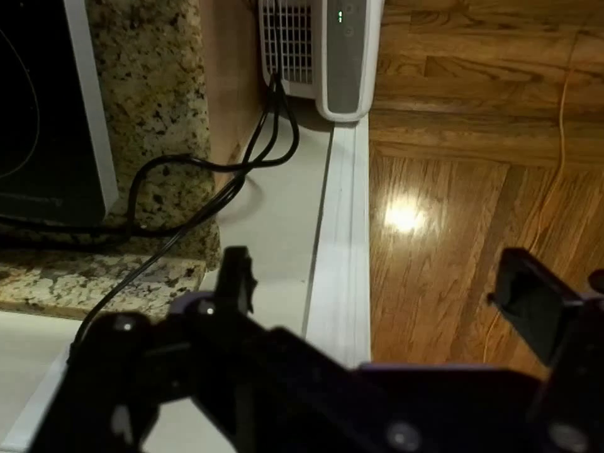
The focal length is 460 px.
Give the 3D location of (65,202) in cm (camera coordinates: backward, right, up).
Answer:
(-47.1, -24.5, 2.4)

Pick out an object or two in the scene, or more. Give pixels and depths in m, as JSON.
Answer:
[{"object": "white appliance", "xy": [346, 62], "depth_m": 0.870}]

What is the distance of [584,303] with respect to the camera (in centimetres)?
12.5

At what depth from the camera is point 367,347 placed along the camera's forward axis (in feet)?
1.63

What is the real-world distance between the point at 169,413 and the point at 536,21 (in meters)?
1.29

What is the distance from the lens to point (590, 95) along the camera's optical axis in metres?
1.31

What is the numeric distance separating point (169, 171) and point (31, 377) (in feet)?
0.82

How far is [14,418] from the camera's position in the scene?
417mm

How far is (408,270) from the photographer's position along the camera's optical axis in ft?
5.72

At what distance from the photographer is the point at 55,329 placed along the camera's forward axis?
0.50m

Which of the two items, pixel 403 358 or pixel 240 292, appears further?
pixel 403 358

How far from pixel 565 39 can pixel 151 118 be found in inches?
47.42

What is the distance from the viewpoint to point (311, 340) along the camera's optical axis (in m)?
0.50

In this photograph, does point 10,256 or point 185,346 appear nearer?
point 185,346

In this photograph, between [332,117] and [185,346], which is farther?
[332,117]

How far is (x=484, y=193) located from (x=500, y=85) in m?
0.36

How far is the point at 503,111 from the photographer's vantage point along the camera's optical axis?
136.4cm

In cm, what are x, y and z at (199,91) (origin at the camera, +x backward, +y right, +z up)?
(-45.6, -10.2, 13.4)
